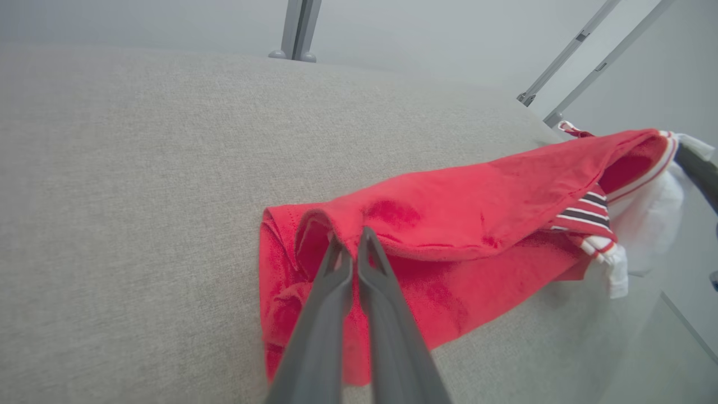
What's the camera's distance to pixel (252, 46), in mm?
568 millimeters
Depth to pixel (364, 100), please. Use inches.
13.3 inches
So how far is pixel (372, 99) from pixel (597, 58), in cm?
115.1 centimeters
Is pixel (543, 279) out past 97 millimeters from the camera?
yes
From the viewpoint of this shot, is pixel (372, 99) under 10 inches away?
no
